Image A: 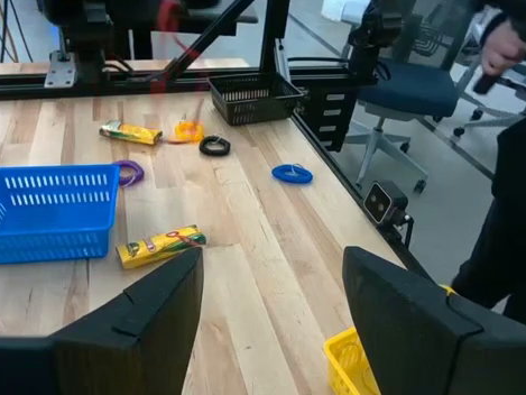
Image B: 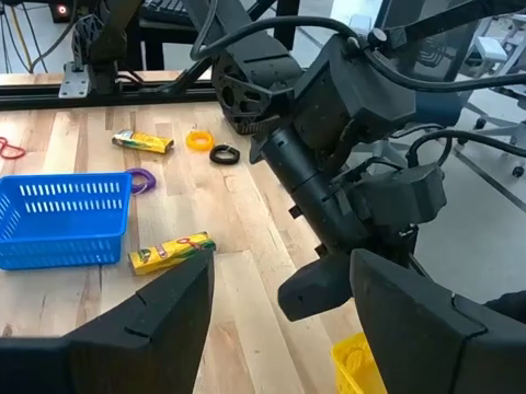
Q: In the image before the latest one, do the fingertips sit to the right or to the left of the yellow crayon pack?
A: Right.
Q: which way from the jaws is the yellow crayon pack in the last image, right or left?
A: Left.
